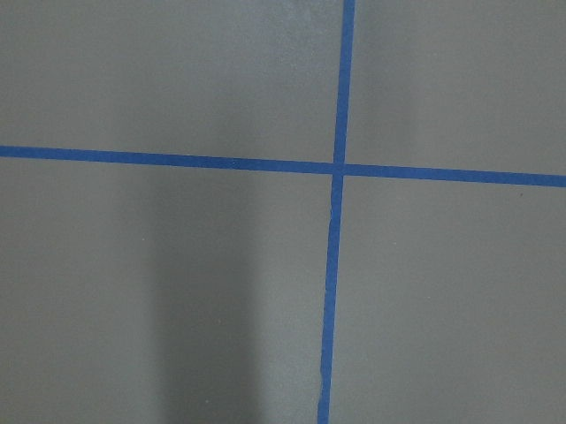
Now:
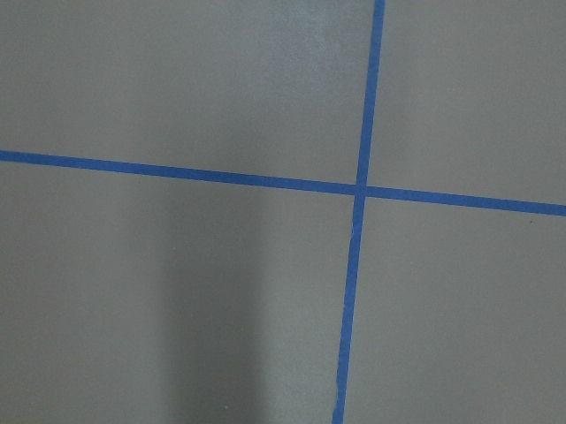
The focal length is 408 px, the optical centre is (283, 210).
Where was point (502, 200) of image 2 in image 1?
[490, 172]
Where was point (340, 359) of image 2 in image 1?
[324, 347]
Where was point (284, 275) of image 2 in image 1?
[261, 261]
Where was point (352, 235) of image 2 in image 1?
[331, 216]
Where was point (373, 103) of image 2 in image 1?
[349, 74]
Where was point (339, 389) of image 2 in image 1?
[323, 379]
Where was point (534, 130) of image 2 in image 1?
[522, 96]
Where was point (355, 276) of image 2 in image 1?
[336, 260]
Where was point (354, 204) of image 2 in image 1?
[332, 183]
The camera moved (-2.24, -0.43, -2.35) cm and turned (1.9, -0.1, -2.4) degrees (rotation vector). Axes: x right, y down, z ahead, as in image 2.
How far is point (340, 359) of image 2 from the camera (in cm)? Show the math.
Same point in image 1: (324, 347)
Lens distortion: small
With the camera's turn undone = (324, 347) rotated by (-1.9, 0.1, 2.4) degrees = (319, 364)
Disparity in x = 319 - 340 = -21 px
Pixels from centre = 319 - 283 = 36 px
Depth = (focal length * move right - pixels from centre * move ahead) / disparity = (408 * (-2.24) - 36 * (-2.35)) / (-21) = (-913.92 - (-84.6)) / (-21) = -829.32 / (-21) = 39.5 cm
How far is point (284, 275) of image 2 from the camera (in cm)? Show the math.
Same point in image 1: (261, 261)
Lens distortion: small
With the camera's turn undone = (261, 261) rotated by (-1.9, 0.1, 2.4) degrees = (259, 274)
Disparity in x = 259 - 284 = -25 px
Pixels from centre = 259 - 283 = -24 px
Depth = (focal length * move right - pixels from centre * move ahead) / disparity = (408 * (-2.24) - (-24) * (-2.35)) / (-25) = (-913.92 - 56.4) / (-25) = -970.32 / (-25) = 38.8 cm
